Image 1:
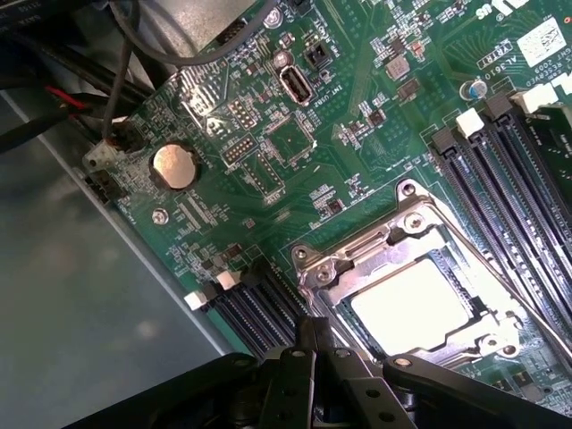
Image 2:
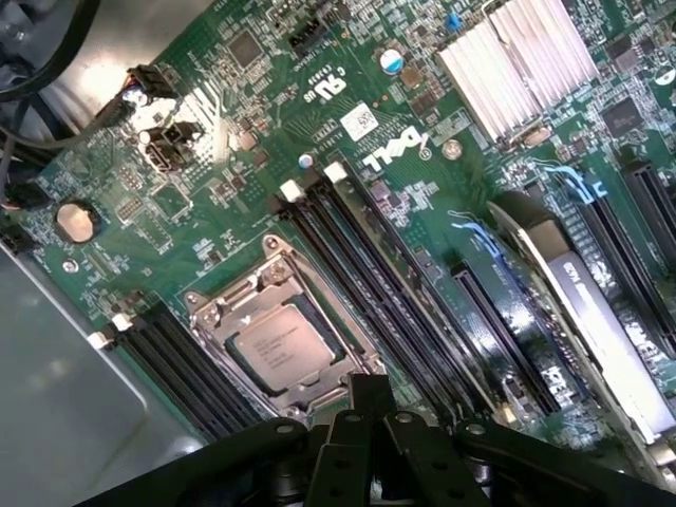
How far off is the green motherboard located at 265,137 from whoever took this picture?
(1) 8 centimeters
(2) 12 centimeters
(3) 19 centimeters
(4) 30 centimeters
(3) 19 centimeters
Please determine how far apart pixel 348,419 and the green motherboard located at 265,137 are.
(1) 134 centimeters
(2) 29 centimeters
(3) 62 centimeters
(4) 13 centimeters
(4) 13 centimeters
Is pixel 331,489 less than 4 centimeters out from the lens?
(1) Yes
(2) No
(2) No
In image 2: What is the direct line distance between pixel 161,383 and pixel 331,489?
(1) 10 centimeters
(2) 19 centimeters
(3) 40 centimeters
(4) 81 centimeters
(2) 19 centimeters
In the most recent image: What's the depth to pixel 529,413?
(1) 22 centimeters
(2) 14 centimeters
(1) 22 centimeters
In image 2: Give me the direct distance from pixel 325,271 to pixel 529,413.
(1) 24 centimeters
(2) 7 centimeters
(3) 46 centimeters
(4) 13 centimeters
(4) 13 centimeters
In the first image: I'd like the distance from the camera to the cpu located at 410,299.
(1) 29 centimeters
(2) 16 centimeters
(2) 16 centimeters
